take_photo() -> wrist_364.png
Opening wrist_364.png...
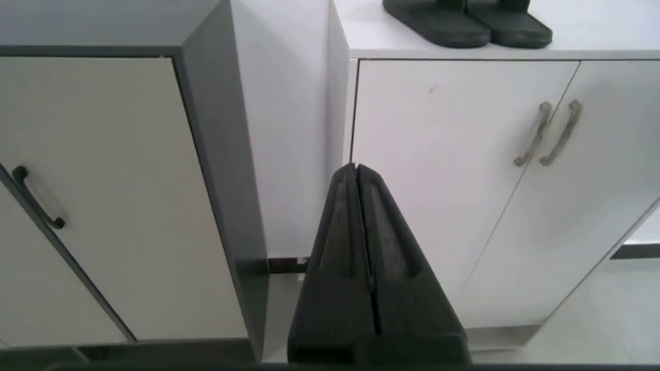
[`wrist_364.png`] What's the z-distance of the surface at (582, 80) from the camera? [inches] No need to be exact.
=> 10 inches
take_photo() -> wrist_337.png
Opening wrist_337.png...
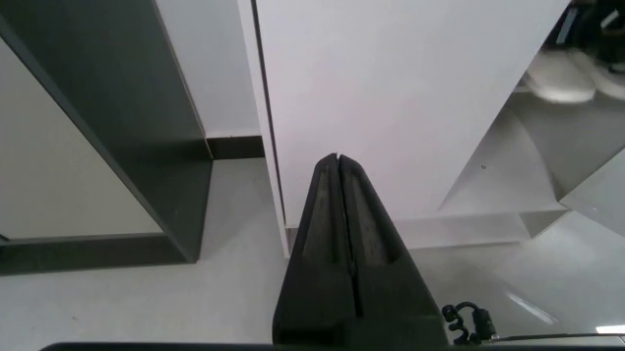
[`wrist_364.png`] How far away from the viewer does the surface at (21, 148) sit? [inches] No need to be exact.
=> 11 inches
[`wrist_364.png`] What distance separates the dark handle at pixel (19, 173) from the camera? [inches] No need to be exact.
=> 12 inches
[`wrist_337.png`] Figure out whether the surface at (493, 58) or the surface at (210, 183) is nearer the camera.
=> The surface at (493, 58)
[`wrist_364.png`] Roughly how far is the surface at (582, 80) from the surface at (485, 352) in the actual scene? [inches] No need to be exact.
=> 21 inches
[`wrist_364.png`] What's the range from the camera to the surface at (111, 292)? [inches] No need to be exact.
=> 18 inches
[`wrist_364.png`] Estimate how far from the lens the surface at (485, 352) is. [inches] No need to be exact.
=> 24 inches
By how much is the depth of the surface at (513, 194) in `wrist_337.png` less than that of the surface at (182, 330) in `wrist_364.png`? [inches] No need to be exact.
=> 4 inches
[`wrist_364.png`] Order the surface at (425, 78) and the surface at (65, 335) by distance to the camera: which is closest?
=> The surface at (425, 78)
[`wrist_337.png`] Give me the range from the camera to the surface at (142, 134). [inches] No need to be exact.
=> 13 inches
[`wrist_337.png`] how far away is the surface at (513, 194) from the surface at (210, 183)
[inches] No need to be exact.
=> 19 inches
